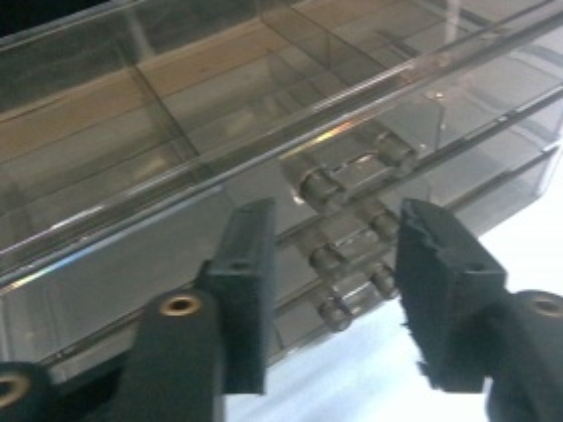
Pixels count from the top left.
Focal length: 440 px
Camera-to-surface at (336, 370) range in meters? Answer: About 0.175 metres.
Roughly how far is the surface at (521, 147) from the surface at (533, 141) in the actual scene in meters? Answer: About 0.007 metres.
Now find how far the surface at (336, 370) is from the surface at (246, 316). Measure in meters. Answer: About 0.111 metres.
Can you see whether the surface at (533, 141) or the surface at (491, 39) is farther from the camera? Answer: The surface at (533, 141).
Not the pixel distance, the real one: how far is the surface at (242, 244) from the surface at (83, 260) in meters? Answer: About 0.042 metres.
